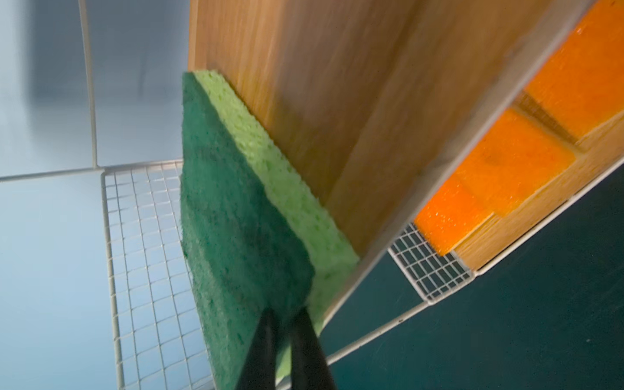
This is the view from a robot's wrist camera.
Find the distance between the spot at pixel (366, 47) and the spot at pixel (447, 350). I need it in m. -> I'd say 0.394 metres.
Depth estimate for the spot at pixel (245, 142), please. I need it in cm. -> Estimated at 9.6 centimetres.
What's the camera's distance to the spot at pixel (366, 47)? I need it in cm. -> I'd say 6.6 centimetres.
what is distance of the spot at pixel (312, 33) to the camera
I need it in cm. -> Approximately 7.8 centimetres.
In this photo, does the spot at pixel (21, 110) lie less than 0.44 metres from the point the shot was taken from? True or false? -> true
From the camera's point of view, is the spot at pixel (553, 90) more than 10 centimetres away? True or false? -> true
